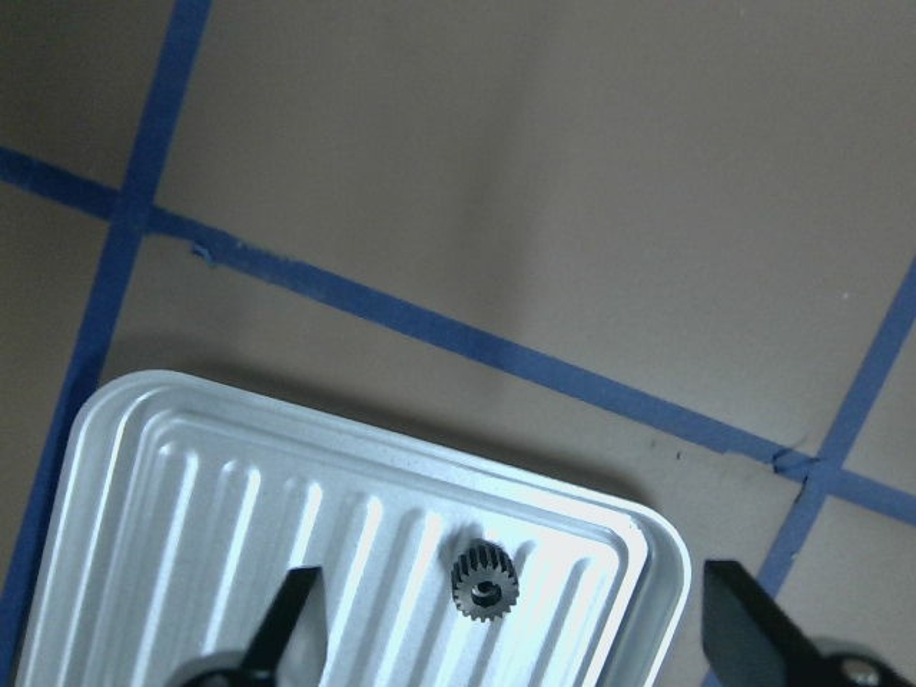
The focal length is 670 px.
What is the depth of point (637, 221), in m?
0.210
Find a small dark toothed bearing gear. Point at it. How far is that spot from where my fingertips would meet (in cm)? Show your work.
Where the fingertips would meet: at (509, 583), depth ≈ 16.0 cm
Small dark toothed bearing gear: at (484, 583), depth ≈ 21.8 cm
Ahead = object depth - fingertip depth = 21.8 - 16.0 = 5.8 cm
Right of the fingertips ≈ -0.4 cm
Down from the fingertips ≈ 2.1 cm
Total distance = √(ahead² + right² + down²) = √(5.8² + (-0.4)² + 2.1²) = 6.2 cm
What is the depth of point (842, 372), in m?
0.222
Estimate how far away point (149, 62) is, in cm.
19.3
